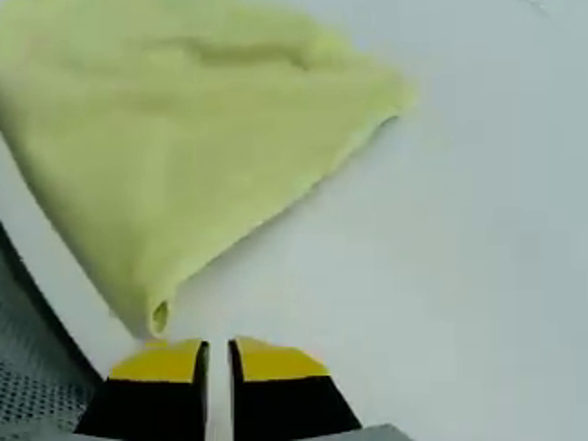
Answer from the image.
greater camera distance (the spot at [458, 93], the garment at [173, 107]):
the spot at [458, 93]
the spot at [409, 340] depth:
0.153m
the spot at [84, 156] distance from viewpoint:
0.170m
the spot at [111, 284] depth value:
0.150m
